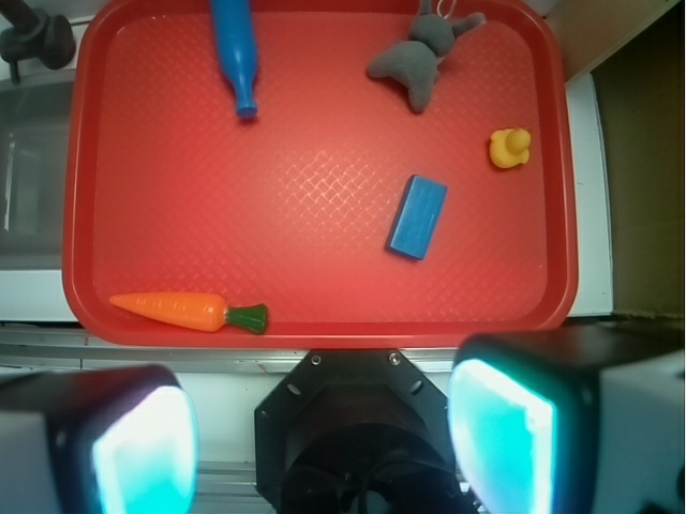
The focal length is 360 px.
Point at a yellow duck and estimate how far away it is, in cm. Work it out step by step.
Location: (510, 144)
Opposite edges: (510, 129), (510, 167)
Apparent size = 167 - 129 = 38 px
True size ≈ 3.0 cm
Depth = focal length * true size / apparent size = 360 * 3.0 / 38 = 28.4 cm
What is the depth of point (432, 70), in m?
0.27
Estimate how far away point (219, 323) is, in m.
0.26
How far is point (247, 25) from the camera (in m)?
0.27
